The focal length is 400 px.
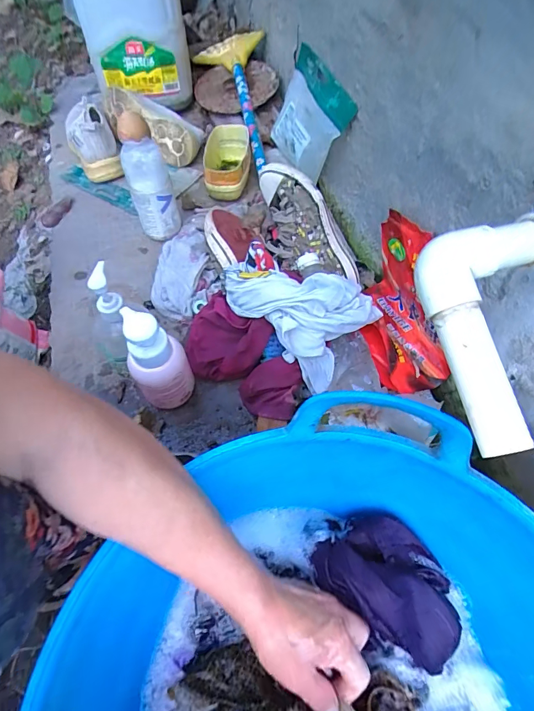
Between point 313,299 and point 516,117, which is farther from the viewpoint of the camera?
point 313,299

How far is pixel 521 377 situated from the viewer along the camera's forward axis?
414 mm

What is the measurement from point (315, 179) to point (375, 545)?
608mm

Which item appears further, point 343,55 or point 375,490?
point 343,55

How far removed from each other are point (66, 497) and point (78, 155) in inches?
30.59

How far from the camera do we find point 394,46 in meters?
0.51

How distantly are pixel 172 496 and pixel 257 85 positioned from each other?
92.0 centimetres

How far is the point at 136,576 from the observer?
32.6cm

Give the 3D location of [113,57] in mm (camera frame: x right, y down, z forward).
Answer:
(-288, -560, 753)

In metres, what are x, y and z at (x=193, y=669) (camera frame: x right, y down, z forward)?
(-0.063, 0.273, 0.349)

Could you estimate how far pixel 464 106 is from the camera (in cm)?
41.5

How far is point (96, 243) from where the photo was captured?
27.51 inches

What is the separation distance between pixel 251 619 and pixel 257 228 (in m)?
0.55

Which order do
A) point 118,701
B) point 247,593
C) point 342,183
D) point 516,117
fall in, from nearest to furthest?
point 247,593 → point 118,701 → point 516,117 → point 342,183

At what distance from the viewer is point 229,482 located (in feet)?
1.19

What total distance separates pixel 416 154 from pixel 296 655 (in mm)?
533

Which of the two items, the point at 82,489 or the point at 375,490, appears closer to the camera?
the point at 82,489

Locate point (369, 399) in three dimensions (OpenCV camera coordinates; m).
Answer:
(0.075, 0.032, 0.294)

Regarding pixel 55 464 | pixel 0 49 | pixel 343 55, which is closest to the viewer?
pixel 55 464

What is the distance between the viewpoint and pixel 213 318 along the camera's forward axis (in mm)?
550

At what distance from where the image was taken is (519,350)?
40.7 centimetres

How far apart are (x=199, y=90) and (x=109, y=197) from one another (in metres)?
0.36

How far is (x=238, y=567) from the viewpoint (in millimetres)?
278
